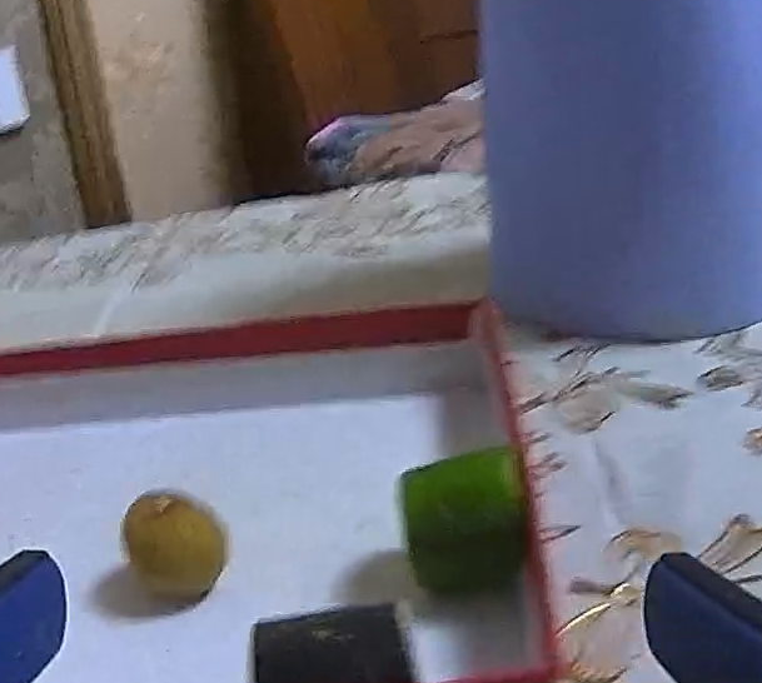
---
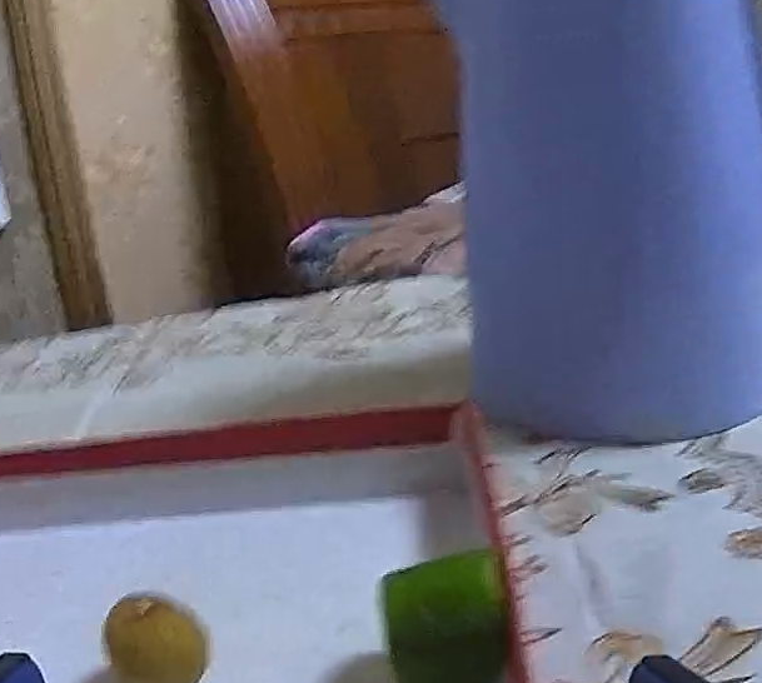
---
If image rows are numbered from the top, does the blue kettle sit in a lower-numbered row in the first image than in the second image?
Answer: Yes
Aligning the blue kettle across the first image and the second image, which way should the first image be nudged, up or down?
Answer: Down
